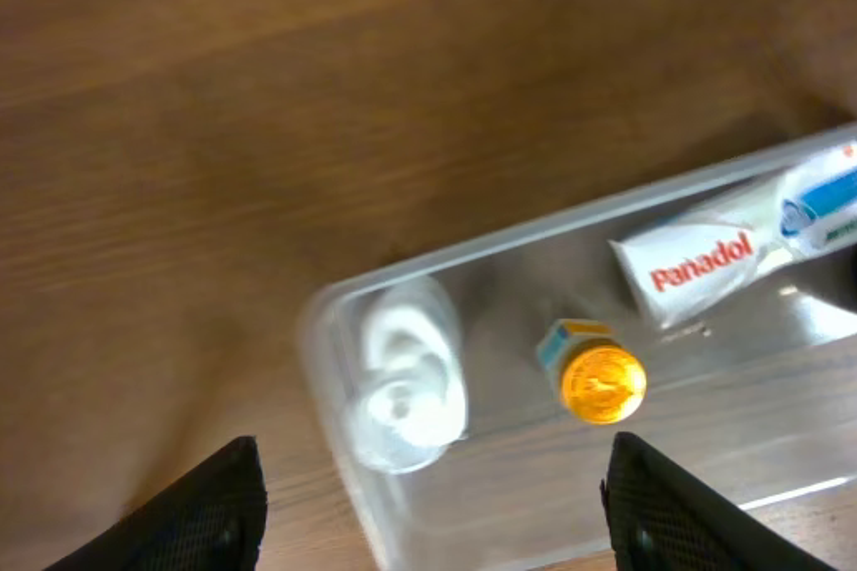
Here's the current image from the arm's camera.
Horizontal centring requires the container at (806, 397) to move toward the left.
the container at (806, 397) is the destination; in depth from the camera, the white bottle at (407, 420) goes farther
Taking the white bottle as reference, the container at (806, 397) appears on the right side in the photo.
